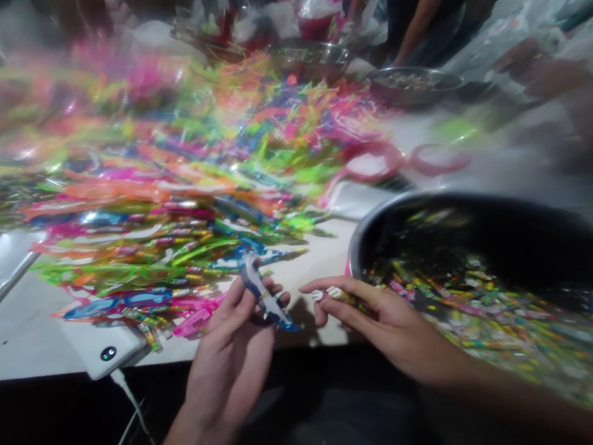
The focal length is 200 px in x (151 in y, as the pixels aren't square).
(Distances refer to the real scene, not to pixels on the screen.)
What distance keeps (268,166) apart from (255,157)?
46mm

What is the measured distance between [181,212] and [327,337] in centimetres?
35.3

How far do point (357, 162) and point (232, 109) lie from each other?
626 millimetres

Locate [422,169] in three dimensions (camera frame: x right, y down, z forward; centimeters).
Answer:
(32.2, -18.4, 55.3)

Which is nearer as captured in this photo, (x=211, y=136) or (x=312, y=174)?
(x=312, y=174)

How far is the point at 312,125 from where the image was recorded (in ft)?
1.835

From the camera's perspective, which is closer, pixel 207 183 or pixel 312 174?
pixel 207 183

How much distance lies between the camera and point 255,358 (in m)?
0.183

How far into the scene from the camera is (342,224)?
1.454 ft

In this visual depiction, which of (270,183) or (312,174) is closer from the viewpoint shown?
(270,183)

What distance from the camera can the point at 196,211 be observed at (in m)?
0.326

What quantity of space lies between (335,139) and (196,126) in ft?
1.398

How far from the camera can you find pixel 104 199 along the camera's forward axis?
255 millimetres

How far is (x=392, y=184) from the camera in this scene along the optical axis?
0.496m

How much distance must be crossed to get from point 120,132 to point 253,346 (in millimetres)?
873

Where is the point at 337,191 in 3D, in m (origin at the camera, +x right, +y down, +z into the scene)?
(0.093, -0.096, 0.469)

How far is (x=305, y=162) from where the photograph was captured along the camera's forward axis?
1.716 ft

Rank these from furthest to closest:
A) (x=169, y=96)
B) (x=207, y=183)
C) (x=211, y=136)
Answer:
(x=169, y=96), (x=211, y=136), (x=207, y=183)

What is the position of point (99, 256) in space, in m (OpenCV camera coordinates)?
(-0.287, 0.066, 0.251)

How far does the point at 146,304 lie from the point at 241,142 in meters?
0.569

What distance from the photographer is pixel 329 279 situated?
196mm

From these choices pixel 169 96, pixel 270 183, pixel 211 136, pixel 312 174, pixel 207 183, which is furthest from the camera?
pixel 169 96

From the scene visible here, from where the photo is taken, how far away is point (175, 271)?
291 millimetres
